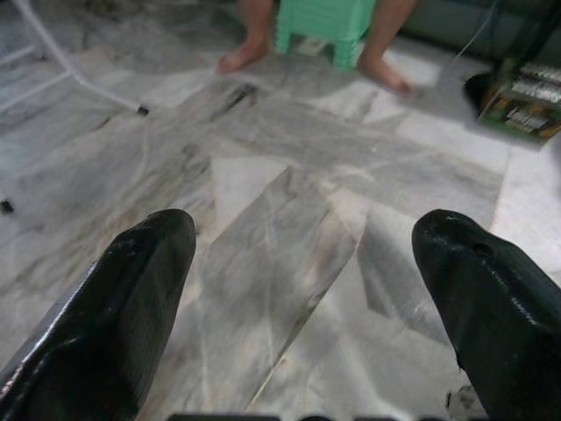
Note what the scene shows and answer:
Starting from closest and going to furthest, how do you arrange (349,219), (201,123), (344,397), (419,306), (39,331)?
(39,331), (344,397), (419,306), (349,219), (201,123)

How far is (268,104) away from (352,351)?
804 mm

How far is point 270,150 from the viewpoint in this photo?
1.05 metres

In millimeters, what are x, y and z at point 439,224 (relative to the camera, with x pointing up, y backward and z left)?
(-4, -92, -41)

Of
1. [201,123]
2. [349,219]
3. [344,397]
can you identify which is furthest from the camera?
[201,123]

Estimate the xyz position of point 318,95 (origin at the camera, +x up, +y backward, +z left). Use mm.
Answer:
(394, -1221, -124)

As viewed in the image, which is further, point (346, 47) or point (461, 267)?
point (346, 47)

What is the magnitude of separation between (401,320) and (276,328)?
0.886ft

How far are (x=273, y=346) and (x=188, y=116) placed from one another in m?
0.76

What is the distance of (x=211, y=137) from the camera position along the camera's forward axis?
3.549 ft

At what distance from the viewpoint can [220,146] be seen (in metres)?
1.06

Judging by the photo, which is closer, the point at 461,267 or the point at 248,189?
the point at 461,267

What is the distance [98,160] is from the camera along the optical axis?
1013mm

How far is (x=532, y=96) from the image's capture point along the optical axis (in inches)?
40.12

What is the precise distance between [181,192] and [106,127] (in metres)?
0.37

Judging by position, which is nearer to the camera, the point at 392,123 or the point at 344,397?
the point at 344,397

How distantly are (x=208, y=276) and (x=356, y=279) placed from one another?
34.1 centimetres

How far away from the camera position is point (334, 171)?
3.329 ft

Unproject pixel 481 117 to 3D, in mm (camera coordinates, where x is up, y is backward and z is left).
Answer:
(299, -1137, -639)

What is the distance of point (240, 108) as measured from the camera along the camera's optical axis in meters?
1.17

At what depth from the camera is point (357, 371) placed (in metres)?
0.71

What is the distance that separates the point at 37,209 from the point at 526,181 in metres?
1.33

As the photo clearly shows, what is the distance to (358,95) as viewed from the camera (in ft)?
4.03
